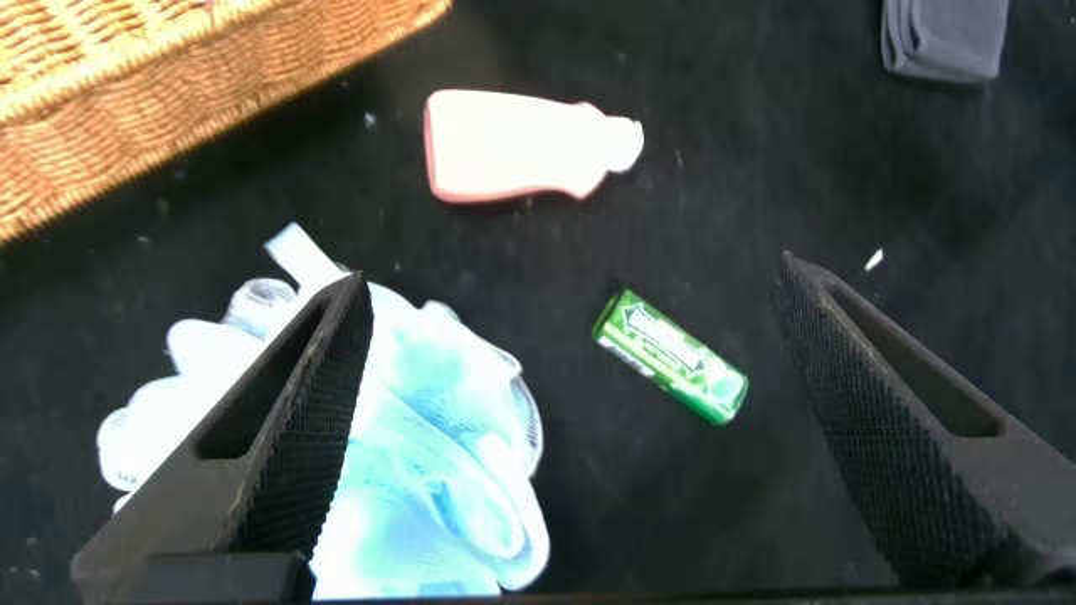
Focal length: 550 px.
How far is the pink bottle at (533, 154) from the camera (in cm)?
27.5
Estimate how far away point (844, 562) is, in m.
0.284
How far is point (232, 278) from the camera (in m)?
0.238
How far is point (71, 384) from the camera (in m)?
0.212
